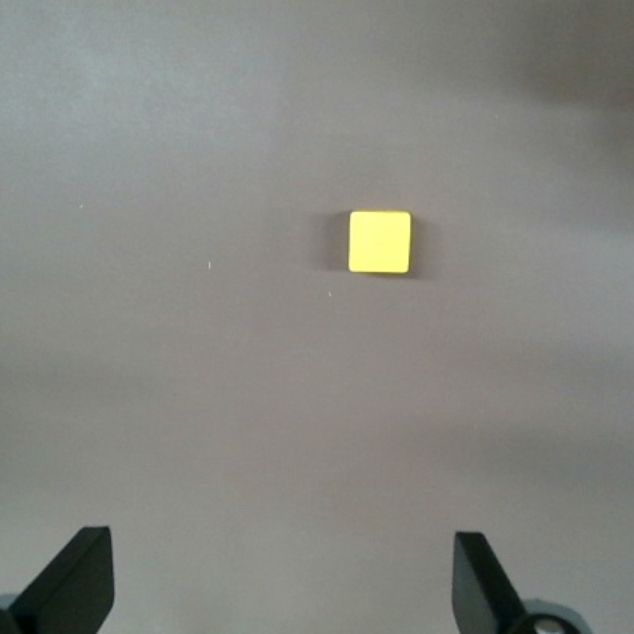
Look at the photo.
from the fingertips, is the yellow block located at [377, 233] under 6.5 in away No
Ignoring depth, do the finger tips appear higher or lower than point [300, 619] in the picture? Higher
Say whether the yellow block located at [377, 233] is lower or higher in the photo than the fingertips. Higher
